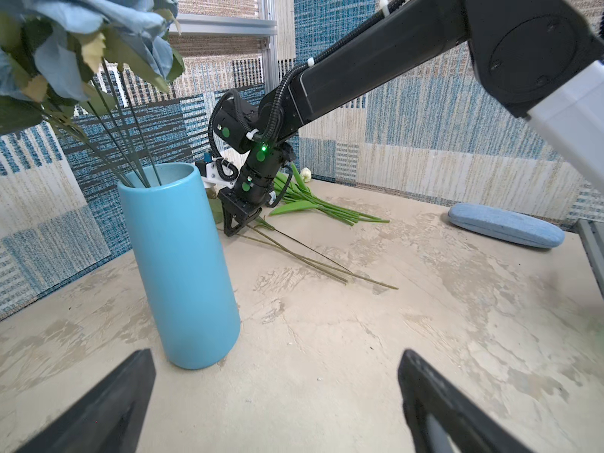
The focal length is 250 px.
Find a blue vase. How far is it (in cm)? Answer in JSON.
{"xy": [167, 213], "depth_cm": 22.1}
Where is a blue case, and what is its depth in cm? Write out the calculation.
Location: (507, 225)
Opposite edges: (502, 239), (509, 211)
Span in pixels = sqrt((509 - 502)^2 + (239 - 211)^2) = 29 px
Physical span ≈ 5.3 cm
Distance from the camera = focal length * physical span / span in pixels = 250 * 5.3 / 29 = 45.7 cm
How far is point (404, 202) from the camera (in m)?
0.604
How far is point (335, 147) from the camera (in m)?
0.755
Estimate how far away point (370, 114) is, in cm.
65.4
